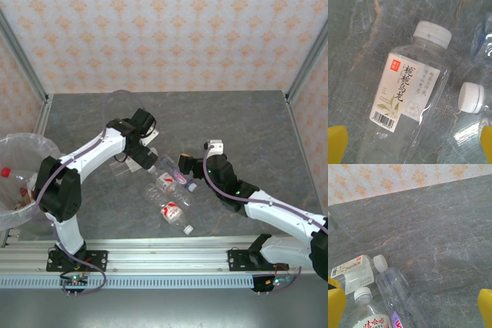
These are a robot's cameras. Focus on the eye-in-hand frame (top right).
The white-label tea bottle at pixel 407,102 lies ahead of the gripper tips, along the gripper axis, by 5.1 centimeters.
